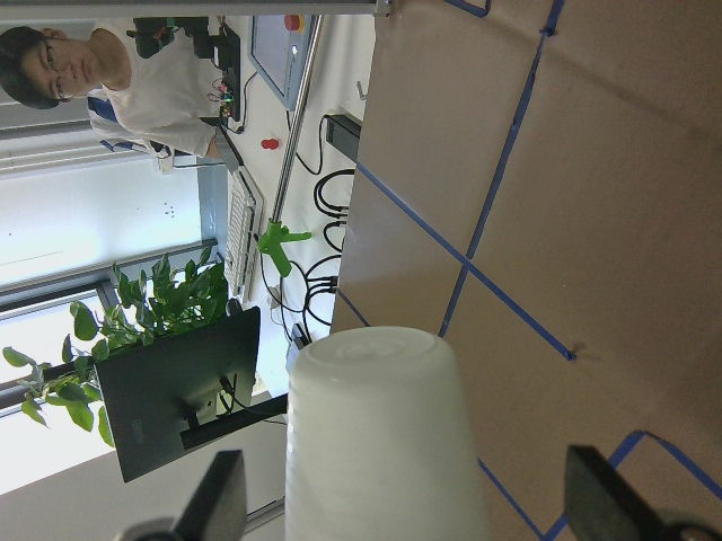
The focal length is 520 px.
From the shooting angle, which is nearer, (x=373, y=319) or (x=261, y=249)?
(x=373, y=319)

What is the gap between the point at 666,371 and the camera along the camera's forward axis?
1.416ft

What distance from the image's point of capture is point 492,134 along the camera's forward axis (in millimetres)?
521

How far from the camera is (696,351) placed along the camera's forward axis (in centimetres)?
40.7

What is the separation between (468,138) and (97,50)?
1.20m

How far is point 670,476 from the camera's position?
45.3 cm

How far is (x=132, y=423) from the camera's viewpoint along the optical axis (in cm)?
107.5

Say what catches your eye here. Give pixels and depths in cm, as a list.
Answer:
- cup (378, 441): 15.2 cm

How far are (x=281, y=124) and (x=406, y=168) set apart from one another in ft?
1.66

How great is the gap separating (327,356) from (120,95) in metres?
1.52

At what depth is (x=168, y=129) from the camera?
156.8 centimetres

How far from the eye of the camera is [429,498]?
0.497 feet

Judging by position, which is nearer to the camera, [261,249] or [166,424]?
[261,249]

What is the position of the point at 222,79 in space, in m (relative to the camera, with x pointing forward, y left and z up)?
(1.245, 0.334, 0.454)

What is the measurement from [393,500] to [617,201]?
1.196ft

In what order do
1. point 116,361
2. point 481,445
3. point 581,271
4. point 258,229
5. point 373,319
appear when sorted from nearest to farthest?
point 581,271 → point 481,445 → point 373,319 → point 116,361 → point 258,229

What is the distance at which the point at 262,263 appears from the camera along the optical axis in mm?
1317

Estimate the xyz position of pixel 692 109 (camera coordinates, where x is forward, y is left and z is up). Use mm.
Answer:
(365, -230, 112)
